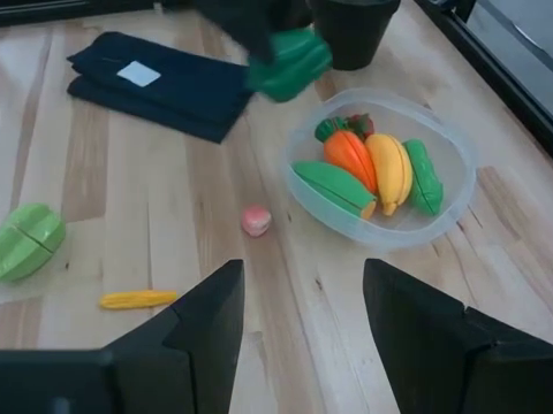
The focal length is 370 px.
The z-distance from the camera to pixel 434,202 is 36 cm.
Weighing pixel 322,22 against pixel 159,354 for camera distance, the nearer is pixel 159,354.
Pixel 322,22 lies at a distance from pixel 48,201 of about 38 cm.
